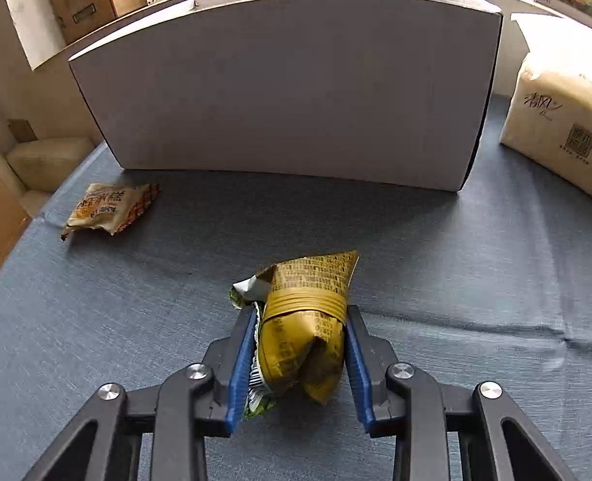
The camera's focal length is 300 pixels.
- true distance the spot at column 271, row 65 to the spot at column 151, row 33: 8 centimetres.
- true distance the spot at column 332, row 88 to the spot at column 436, row 328: 13 centimetres.
- true distance the spot at column 82, row 355 to the spot at column 195, row 189: 14 centimetres.
- the spot at column 332, row 88 distance from viewpoint: 14 centimetres.
- more remote of the spot at column 60, row 192 and the spot at column 271, row 65: The spot at column 60, row 192.
- the spot at column 195, row 189/the spot at column 151, row 33 farther from lens: The spot at column 195, row 189.
